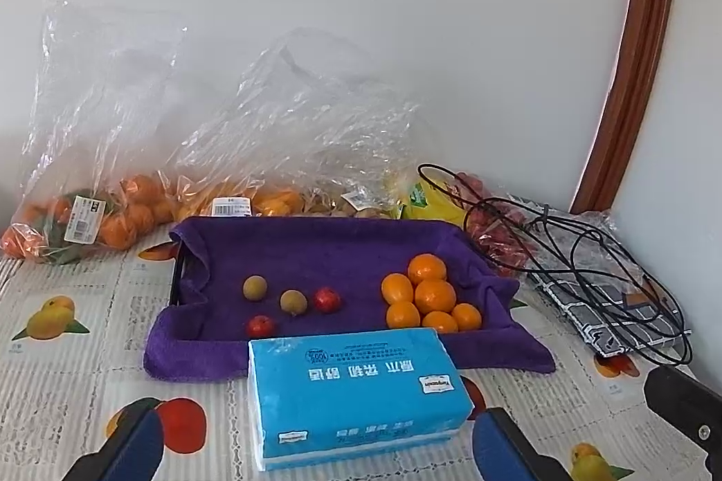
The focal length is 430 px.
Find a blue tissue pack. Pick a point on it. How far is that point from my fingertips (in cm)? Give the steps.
Where the fingertips would meet: at (317, 407), depth ≈ 13.1 cm
Blue tissue pack: at (331, 397), depth ≈ 28.0 cm
Ahead = object depth - fingertip depth = 28.0 - 13.1 = 14.9 cm
Right of the fingertips ≈ 0.9 cm
Down from the fingertips ≈ 3.3 cm
Straight-line distance = √(ahead² + right² + down²) = √(14.9² + 0.9² + 3.3²) = 15.3 cm
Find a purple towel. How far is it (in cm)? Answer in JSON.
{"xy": [177, 357], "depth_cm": 33.2}
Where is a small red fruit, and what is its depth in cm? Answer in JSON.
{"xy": [327, 300], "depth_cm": 41.6}
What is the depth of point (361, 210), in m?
0.529
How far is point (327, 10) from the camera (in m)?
0.459
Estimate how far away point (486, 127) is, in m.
0.606
